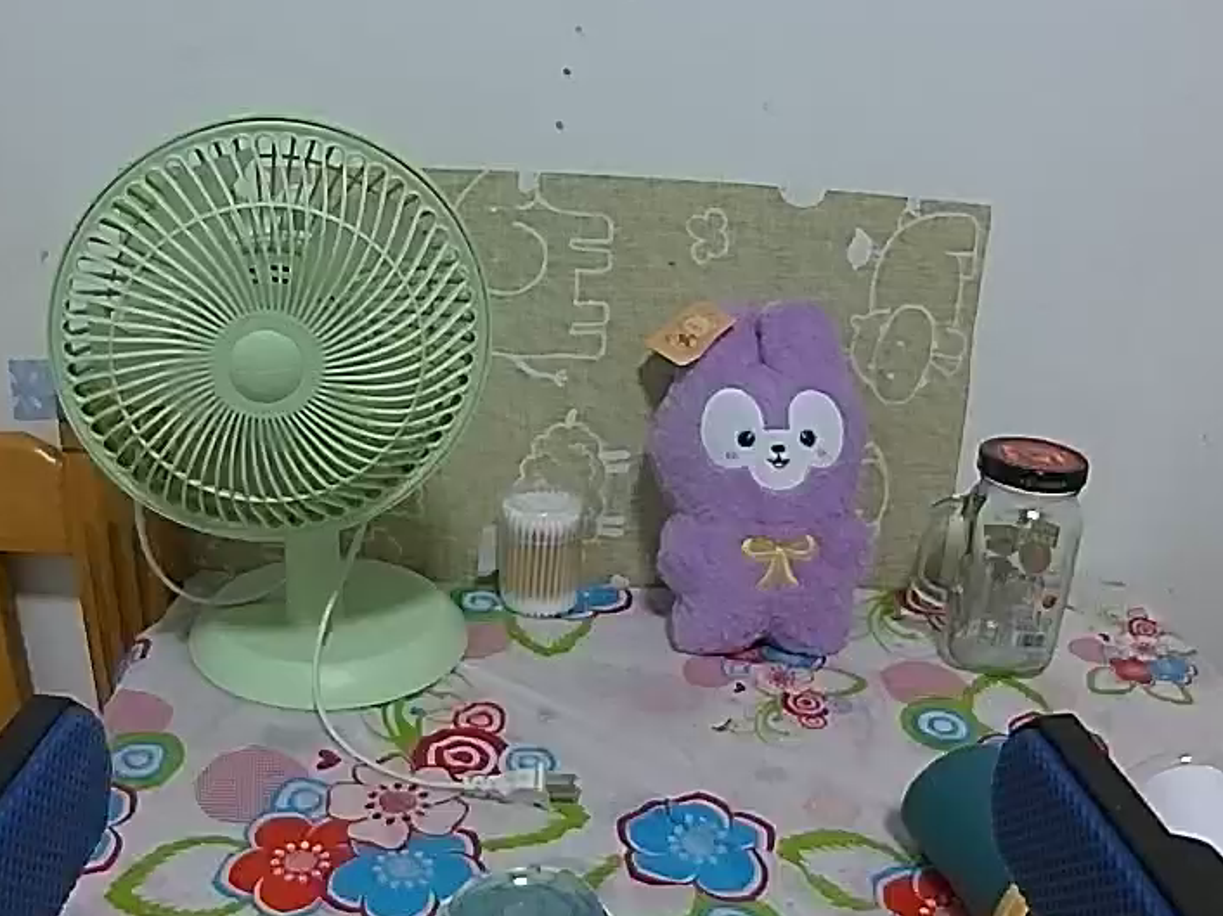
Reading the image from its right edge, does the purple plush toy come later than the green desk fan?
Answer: No
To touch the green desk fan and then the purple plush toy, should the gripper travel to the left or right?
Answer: Right
